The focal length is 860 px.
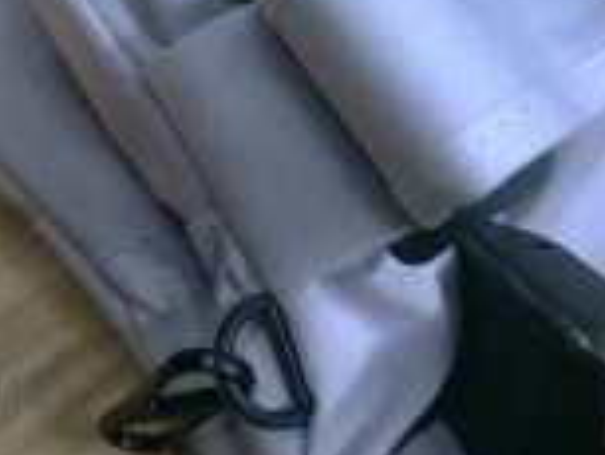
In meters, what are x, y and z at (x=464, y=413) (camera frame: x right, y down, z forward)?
(0.016, 0.019, 0.090)

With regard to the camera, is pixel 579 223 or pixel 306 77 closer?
pixel 306 77

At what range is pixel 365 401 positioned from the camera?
0.283 feet

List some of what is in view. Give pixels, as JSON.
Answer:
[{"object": "small black clip ring", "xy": [227, 377]}]

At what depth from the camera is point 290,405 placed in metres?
0.085

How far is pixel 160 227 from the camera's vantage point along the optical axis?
0.297 ft

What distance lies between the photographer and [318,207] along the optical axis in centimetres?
8.0

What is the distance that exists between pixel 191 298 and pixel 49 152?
2.2 centimetres

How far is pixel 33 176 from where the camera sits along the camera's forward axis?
93 millimetres

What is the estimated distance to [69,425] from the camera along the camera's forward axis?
106mm

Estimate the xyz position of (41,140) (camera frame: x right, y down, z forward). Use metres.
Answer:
(-0.028, -0.010, 0.090)

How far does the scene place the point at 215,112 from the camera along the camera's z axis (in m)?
0.081

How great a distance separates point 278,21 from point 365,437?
41 millimetres

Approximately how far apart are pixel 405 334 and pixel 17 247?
56 mm

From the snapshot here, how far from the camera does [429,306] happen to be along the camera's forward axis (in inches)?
3.50

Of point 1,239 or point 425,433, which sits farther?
point 1,239
